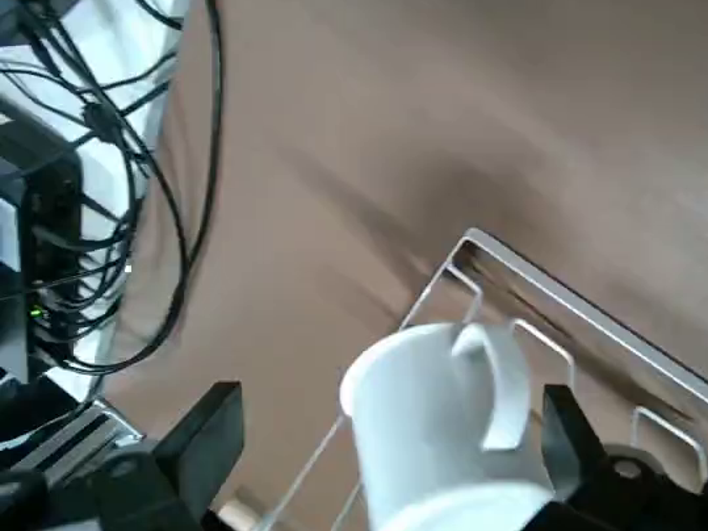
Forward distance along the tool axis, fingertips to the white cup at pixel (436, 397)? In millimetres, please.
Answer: 20 millimetres
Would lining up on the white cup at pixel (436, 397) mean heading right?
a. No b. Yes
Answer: b
